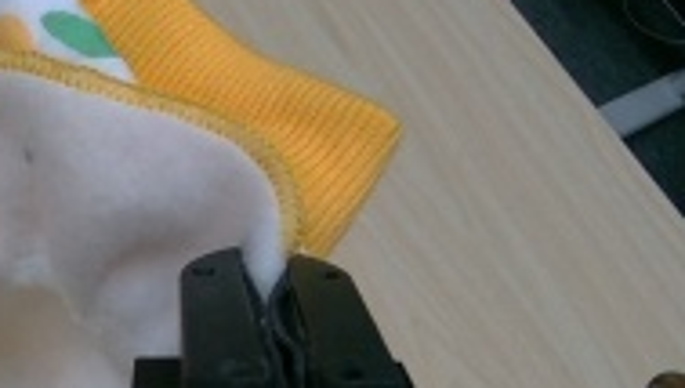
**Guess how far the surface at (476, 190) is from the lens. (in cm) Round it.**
Looks like 35 centimeters.

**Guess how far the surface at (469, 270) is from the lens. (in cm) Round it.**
Looks like 33 centimeters.

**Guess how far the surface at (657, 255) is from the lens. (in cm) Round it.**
Looks like 39 centimeters.

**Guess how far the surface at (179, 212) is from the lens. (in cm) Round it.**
Looks like 9 centimeters.

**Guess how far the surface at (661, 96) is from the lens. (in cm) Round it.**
Looks like 185 centimeters.

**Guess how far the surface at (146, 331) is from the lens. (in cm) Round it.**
Looks like 9 centimeters.

